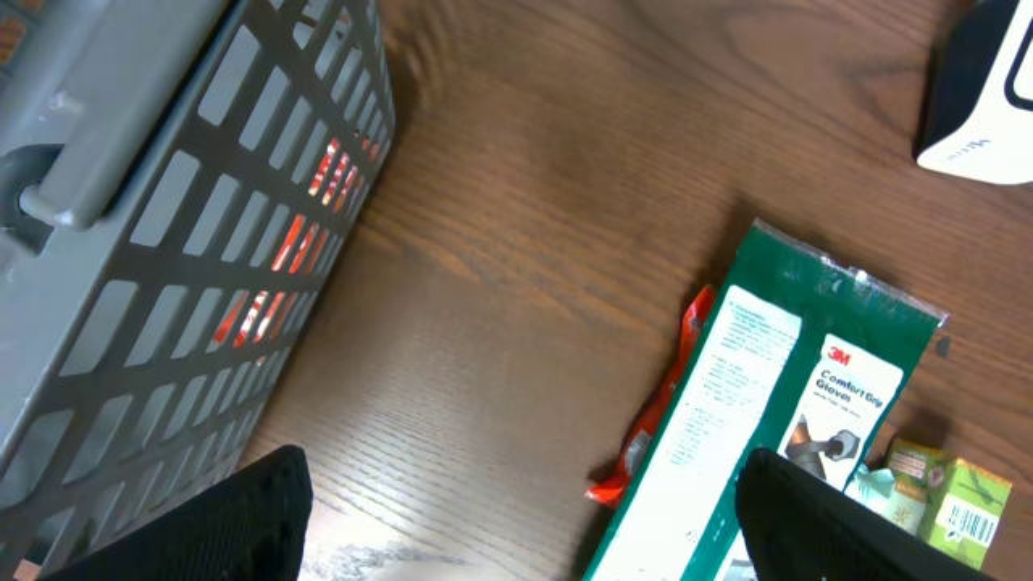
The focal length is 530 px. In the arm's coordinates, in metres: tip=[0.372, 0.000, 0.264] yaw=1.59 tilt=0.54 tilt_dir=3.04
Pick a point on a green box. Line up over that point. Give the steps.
Green box: at (970, 497)
Where the gripper would land: (490, 371)
Error right in the image ≈ 0.295 m
Error up in the image ≈ -0.073 m
Image right, in the arm's axes = (cos(yaw), sin(yaw)) = (cos(1.59), sin(1.59)) = (-0.019, 1.000)
Image up, in the arm's axes = (-sin(yaw), cos(yaw)) = (-1.000, -0.019)
Move = error right × image right + error up × image up = 0.295 × (-0.019, 1.000) + (-0.073) × (-1.000, -0.019) = (0.067, 0.296) m
Goal = tip + move = (0.372, 0.000) + (0.067, 0.296) = (0.439, 0.296) m
Length of the move = √(0.067² + 0.296²) = 0.303 m
Lined up already (within 0.02 m)? 0.303 ≥ 0.02, so no
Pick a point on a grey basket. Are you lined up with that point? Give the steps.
Grey basket: at (205, 244)
Where the gripper would land: (490, 371)
Error right in the image ≈ -0.091 m
Error up in the image ≈ 0.053 m
Image right, in the arm's axes = (cos(yaw), sin(yaw)) = (cos(1.59), sin(1.59)) = (-0.019, 1.000)
Image up, in the arm's axes = (-sin(yaw), cos(yaw)) = (-1.000, -0.019)
Move = error right × image right + error up × image up = -0.091 × (-0.019, 1.000) + 0.053 × (-1.000, -0.019) = (-0.051, -0.092) m
Goal = tip + move = (0.372, 0.000) + (-0.051, -0.092) = (0.321, -0.092) m
Length of the move = √((-0.051)² + (-0.092)²) = 0.105 m
Lined up (within 0.02 m)? 0.105 ≥ 0.02, so no
